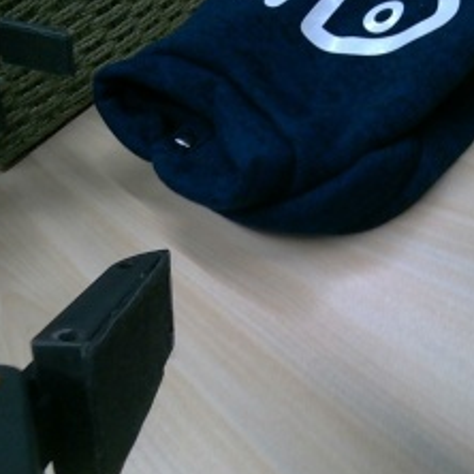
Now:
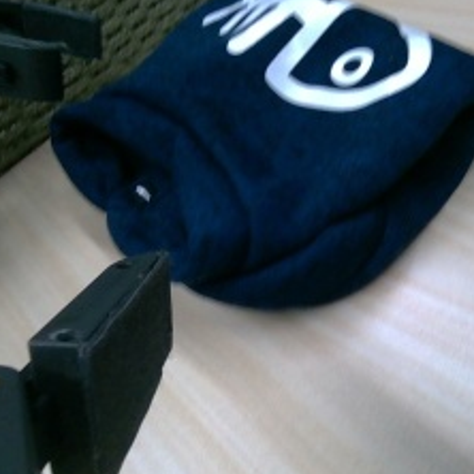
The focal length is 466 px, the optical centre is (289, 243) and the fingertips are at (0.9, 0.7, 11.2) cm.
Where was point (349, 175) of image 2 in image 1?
[387, 105]
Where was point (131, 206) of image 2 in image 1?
[175, 150]
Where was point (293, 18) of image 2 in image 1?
out of view
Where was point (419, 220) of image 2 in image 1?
[453, 151]
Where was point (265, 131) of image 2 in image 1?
[301, 78]
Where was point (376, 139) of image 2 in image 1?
[411, 74]
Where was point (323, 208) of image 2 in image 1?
[363, 134]
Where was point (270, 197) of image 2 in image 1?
[311, 127]
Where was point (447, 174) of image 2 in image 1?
out of view
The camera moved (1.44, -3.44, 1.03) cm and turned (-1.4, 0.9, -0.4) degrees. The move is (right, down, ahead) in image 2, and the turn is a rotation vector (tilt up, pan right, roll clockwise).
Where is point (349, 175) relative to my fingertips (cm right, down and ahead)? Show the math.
Same point in image 1: (387, 105)
Lens distortion: small
Without the rotation = (387, 105) rotated by (1.4, -0.9, 0.4) degrees = (381, 94)
Parallax in y = 94 - 175 = -81 px
Pixels from centre = 94 - 243 = -149 px
Depth = (focal length * move down - pixels from centre * move ahead) / parallax = (466 * (-3.44) - (-149) * 1.03) / (-81) = (-1603.04 - (-153.47)) / (-81) = -1449.57 / (-81) = 17.9 cm
Right of the camera = (x - centre x) * depth / focal length = (349 - 289) * 17.9 / 466 = 2.3 cm
Down from the camera = (y - centre y) * depth / focal length = (175 - 243) * 17.9 / 466 = -2.6 cm
From the fingertips = (right, down, depth) - fingertips = (2.3, -2.6, 17.9) - (0.9, 0.7, 11.2) = (1.4, -3.3, 6.7) cm
Between the fingers? no
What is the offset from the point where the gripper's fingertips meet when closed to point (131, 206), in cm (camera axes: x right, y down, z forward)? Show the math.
Same point in image 1: (175, 150)
Lens distortion: small
Without the rotation = (175, 150) rotated by (1.4, -0.9, 0.4) degrees = (167, 137)
Parallax in y = 137 - 206 = -69 px
Pixels from centre = 137 - 243 = -106 px
Depth = (focal length * move down - pixels from centre * move ahead) / parallax = (466 * (-3.44) - (-106) * 1.03) / (-69) = (-1603.04 - (-109.18)) / (-69) = -1493.86 / (-69) = 21.7 cm
Right of the camera = (x - centre x) * depth / focal length = (131 - 289) * 21.7 / 466 = -7.4 cm
Down from the camera = (y - centre y) * depth / focal length = (206 - 243) * 21.7 / 466 = -1.7 cm
From the fingertips = (right, down, depth) - fingertips = (-7.4, -1.7, 21.7) - (0.9, 0.7, 11.2) = (-8.3, -2.4, 10.5) cm
Between the fingers? no
